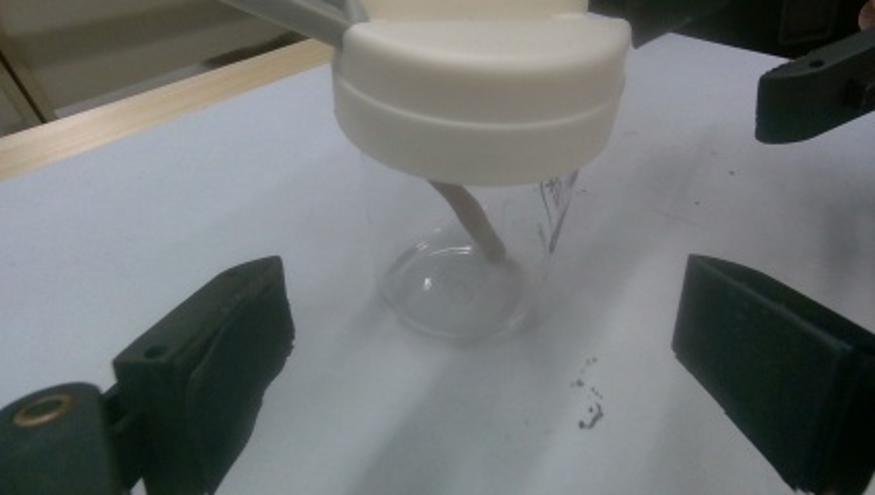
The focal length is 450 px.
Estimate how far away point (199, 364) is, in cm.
6.3
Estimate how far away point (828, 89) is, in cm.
11.7
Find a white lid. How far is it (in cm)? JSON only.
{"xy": [477, 91], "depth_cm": 9.6}
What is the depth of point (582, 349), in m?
0.18
